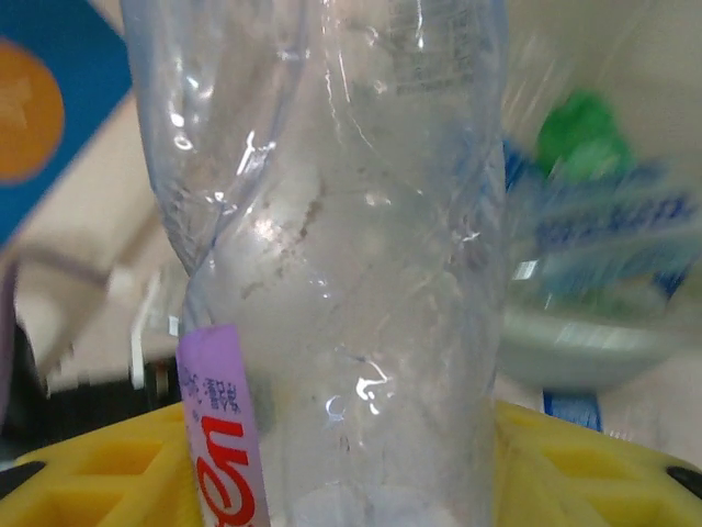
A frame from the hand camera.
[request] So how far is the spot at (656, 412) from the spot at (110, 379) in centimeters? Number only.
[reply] 44.0
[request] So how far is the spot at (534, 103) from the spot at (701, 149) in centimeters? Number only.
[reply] 12.5
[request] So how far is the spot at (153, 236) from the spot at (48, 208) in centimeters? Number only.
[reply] 14.1
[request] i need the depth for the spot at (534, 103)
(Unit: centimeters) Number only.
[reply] 36.2
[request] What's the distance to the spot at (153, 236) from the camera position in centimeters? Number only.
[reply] 67.7
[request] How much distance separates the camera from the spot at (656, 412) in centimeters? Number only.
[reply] 37.5
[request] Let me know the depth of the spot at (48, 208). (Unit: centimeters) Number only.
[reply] 59.0
